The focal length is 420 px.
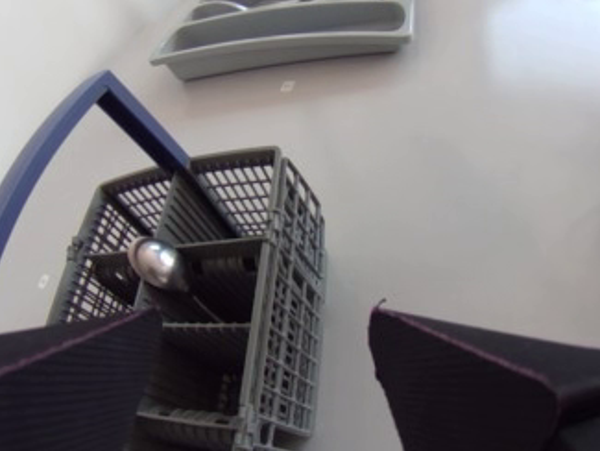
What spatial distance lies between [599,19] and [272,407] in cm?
56.1

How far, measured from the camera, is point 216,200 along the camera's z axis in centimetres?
29.2

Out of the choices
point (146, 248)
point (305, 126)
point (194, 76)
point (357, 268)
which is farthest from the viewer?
point (194, 76)

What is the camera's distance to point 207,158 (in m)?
0.266

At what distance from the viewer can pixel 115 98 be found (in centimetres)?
20.5

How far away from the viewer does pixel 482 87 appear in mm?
382

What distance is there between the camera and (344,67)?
0.469 meters

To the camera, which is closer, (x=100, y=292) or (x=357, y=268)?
(x=100, y=292)

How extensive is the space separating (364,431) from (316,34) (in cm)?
40.7

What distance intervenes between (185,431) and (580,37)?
0.541 meters

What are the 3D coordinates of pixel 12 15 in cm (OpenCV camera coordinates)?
(-52.0, -38.3, 56.0)

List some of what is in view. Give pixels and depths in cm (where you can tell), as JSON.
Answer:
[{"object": "blue handle", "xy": [32, 172], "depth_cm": 14.8}, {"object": "basket", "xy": [264, 241]}, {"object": "table", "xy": [484, 148], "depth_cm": 34.3}]

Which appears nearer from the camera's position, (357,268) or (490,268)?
(490,268)

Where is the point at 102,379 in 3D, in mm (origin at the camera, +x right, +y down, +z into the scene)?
(-35, 29, 66)

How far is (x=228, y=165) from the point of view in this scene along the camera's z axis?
26.7cm

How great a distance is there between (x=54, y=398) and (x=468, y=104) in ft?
1.344

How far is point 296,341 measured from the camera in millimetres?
227

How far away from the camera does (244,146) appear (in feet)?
1.458
